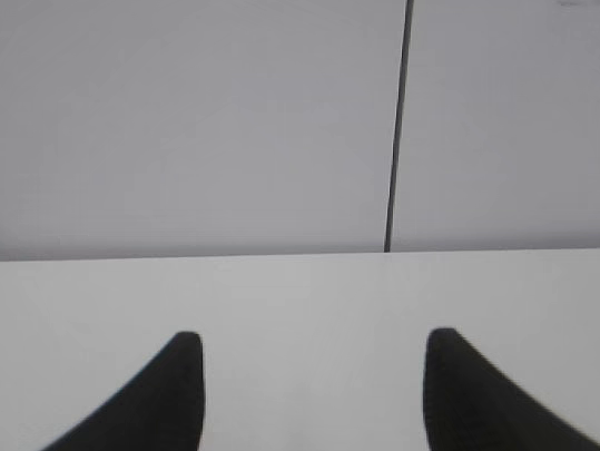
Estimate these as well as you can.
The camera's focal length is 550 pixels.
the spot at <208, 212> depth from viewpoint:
544 mm
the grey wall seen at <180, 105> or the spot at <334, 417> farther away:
the grey wall seen at <180, 105>
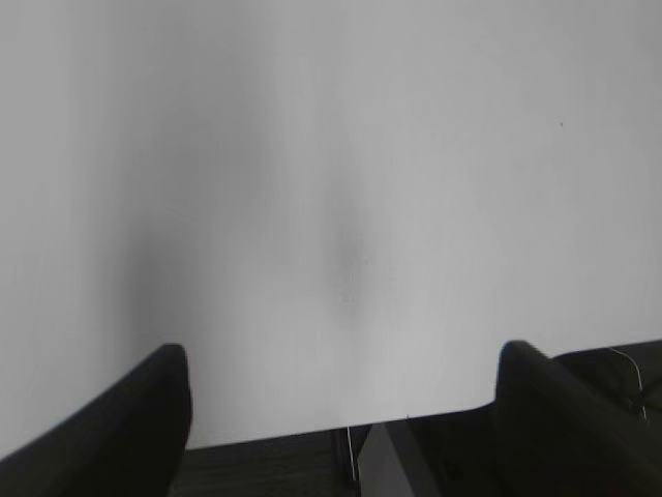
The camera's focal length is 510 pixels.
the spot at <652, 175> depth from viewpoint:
306 mm
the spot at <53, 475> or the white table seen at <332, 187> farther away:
the white table seen at <332, 187>
